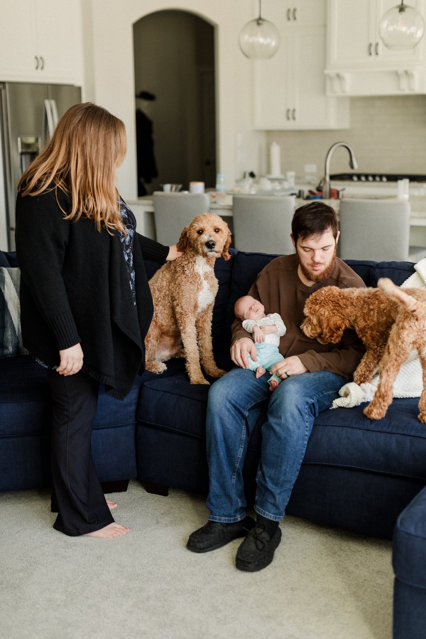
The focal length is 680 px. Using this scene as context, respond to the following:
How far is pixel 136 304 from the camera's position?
2160 mm

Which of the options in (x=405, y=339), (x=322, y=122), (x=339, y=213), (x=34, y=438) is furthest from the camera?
(x=322, y=122)

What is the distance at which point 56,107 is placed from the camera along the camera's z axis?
16.5 feet

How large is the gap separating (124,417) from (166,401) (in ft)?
0.55

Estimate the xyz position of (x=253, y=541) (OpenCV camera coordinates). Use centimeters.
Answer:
(12, 66, 204)

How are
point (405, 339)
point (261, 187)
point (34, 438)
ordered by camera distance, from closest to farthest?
point (405, 339), point (34, 438), point (261, 187)

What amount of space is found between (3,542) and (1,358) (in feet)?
2.55

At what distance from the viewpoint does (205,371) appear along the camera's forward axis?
2.59 metres

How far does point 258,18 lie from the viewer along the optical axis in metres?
4.78

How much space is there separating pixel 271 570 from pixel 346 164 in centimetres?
520

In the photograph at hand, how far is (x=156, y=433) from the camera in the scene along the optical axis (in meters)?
2.34

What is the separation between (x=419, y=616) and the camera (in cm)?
156

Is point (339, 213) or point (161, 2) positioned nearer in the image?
point (339, 213)

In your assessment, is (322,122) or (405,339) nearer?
(405,339)

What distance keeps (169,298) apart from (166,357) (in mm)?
269

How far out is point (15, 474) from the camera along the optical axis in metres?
2.34

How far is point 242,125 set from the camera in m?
6.54

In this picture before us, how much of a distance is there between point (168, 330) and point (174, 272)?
0.23 meters

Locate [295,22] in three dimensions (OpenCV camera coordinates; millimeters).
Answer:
(752, -2698, 6191)

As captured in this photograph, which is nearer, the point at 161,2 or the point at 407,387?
the point at 407,387

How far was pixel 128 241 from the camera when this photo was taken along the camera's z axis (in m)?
2.07

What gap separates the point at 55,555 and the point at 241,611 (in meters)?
0.63

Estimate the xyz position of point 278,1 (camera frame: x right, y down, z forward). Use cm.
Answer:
(60, -290, 623)
